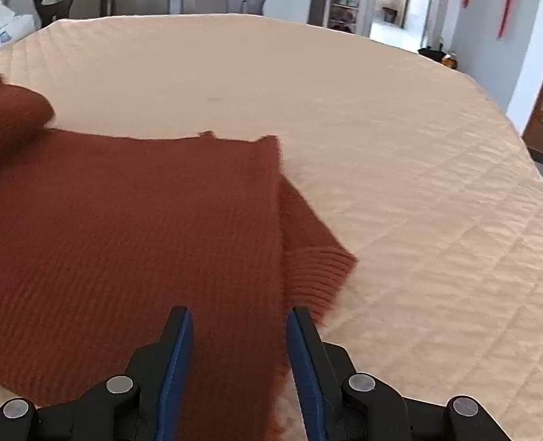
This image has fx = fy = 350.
Q: If you stretched a string from the spot at pixel (x=482, y=125) straight to the spot at pixel (x=405, y=419), how long would it be, in centimeters?
A: Approx. 38.8 cm
Q: If you stretched a string from the spot at pixel (x=73, y=35) straight to the spot at pixel (x=507, y=25), how long would it be, in centimeters?
A: Approx. 271.3 cm
Q: If you stretched a string from the spot at pixel (x=152, y=193) straight to the spot at pixel (x=185, y=274), how long would it be, in centimeters?
A: Approx. 6.5 cm
Q: Which would the camera see as farther away: the spot at pixel (x=152, y=193) or the spot at pixel (x=405, y=419)?
A: The spot at pixel (x=152, y=193)
Q: Can you tell me which is farther away, the spot at pixel (x=534, y=206) or the spot at pixel (x=73, y=35)?
A: The spot at pixel (x=73, y=35)
Q: Hey, which is nearer the camera, the spot at pixel (x=482, y=125) or the spot at pixel (x=185, y=274)?
A: The spot at pixel (x=185, y=274)
Q: What's the z-distance of the spot at pixel (x=507, y=25) from the camera, in centimeters?
A: Approx. 184.3 cm
